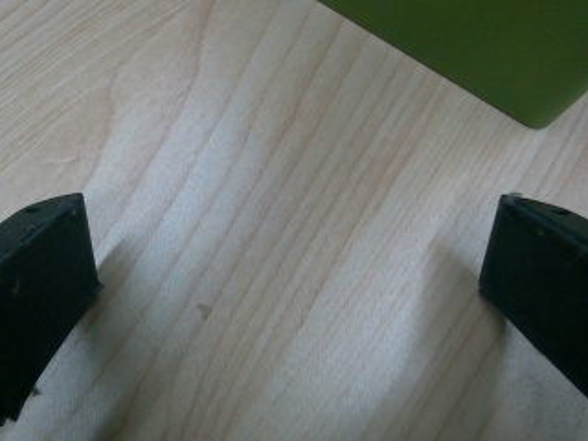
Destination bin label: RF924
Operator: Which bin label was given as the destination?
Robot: Bin RF924
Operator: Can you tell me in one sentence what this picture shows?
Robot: Two dark gripper fingers are spread apart above a pale wood-grain surface, with part of a smooth green object at the upper right.
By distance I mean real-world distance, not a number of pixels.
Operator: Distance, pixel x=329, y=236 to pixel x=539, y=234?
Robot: 4.4 centimeters
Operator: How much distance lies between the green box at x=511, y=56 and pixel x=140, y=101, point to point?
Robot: 10.0 centimeters
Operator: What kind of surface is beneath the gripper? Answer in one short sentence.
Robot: It is a light surface with a wood-grain pattern.
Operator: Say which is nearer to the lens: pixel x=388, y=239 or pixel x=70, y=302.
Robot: pixel x=70, y=302
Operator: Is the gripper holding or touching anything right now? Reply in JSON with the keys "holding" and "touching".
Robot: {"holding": null, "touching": null}
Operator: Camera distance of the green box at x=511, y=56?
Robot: 10.7 centimeters
